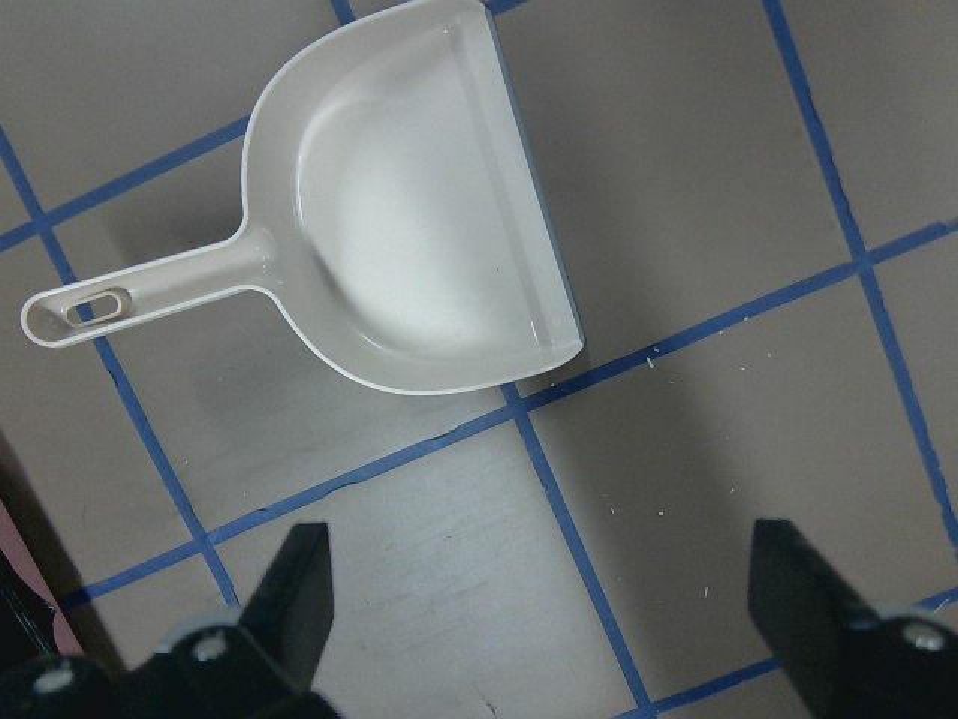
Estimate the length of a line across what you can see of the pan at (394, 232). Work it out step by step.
Physical size ≈ 30.0 cm
Edges: (22, 318), (532, 171)
Size in the image = √((532 − 22)² + (318 − 171)²) = 531 px
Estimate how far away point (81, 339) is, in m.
0.374
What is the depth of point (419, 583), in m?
0.488
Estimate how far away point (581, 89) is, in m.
0.432
